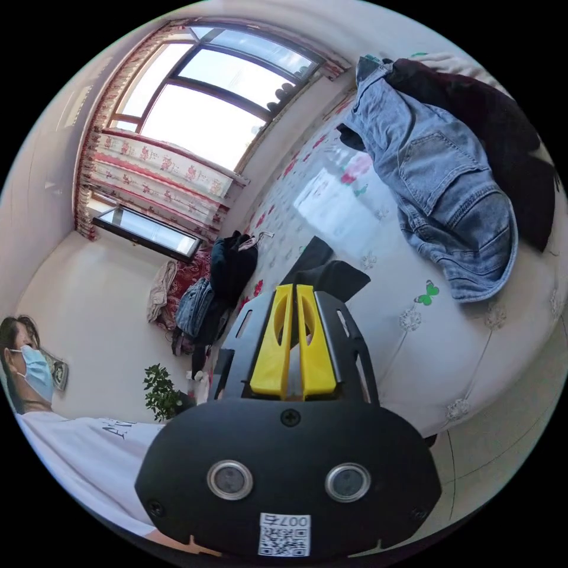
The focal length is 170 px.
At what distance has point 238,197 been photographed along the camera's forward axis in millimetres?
1889

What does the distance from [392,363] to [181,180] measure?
8.154 ft

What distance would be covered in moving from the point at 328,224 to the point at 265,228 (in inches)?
29.65

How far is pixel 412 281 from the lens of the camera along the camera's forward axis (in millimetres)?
231

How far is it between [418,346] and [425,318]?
44 millimetres

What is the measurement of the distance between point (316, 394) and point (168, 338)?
2245 mm

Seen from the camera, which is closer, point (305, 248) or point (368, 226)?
point (368, 226)

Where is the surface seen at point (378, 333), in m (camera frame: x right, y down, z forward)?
(0.162, 0.076, 0.252)

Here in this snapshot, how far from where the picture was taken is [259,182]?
1.803 metres

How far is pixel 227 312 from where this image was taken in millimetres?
1102

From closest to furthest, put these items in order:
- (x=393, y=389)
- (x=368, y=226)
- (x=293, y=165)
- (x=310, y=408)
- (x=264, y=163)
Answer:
1. (x=310, y=408)
2. (x=393, y=389)
3. (x=368, y=226)
4. (x=293, y=165)
5. (x=264, y=163)

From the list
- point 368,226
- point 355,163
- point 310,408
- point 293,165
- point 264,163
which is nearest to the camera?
point 310,408

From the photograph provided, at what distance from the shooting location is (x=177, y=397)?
0.997 metres

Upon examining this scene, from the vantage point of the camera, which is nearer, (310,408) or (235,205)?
(310,408)

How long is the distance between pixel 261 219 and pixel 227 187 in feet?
2.971

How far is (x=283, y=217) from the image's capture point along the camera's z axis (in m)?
0.923

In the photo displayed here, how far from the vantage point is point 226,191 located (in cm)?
180.1

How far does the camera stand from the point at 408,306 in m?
0.225

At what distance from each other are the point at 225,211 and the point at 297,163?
3.872 ft

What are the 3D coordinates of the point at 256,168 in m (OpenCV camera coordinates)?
(-0.337, -1.455, 1.681)

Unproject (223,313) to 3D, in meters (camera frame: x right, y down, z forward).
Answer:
(-0.415, 0.169, 1.089)

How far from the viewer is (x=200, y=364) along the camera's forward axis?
134.5 cm

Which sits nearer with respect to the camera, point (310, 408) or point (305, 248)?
point (310, 408)
